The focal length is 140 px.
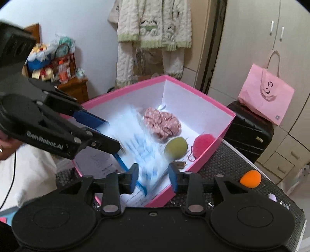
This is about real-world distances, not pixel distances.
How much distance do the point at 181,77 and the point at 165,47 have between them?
393 millimetres

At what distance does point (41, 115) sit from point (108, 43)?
4.834ft

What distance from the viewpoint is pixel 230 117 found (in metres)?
0.272

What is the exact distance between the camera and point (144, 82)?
318 mm

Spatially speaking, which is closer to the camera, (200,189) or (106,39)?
(200,189)

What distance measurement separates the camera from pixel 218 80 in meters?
0.903

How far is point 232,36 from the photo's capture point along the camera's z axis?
661 millimetres

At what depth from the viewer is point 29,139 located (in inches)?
3.19

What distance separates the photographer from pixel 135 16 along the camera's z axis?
24.47 inches

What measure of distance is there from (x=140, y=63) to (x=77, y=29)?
75.2 cm

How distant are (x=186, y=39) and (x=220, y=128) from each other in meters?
0.880

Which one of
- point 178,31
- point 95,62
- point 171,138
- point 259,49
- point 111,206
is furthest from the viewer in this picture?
point 95,62

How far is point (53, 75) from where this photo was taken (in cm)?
88.8

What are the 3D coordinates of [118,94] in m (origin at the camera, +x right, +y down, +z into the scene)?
(-0.071, -0.083, 0.285)

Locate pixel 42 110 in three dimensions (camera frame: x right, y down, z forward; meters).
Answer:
(-0.105, -0.024, 0.107)

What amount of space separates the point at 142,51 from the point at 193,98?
1249 millimetres

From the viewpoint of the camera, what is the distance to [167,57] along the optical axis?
1.067 m

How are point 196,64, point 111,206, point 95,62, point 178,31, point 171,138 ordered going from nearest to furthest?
point 111,206, point 171,138, point 178,31, point 196,64, point 95,62

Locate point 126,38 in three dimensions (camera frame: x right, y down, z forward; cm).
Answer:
(-15.0, -56.5, 69.6)

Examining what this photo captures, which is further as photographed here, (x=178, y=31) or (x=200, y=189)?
(x=178, y=31)

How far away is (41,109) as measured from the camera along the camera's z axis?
0.351ft

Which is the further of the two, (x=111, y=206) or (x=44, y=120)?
(x=44, y=120)

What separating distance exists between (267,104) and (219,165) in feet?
2.113
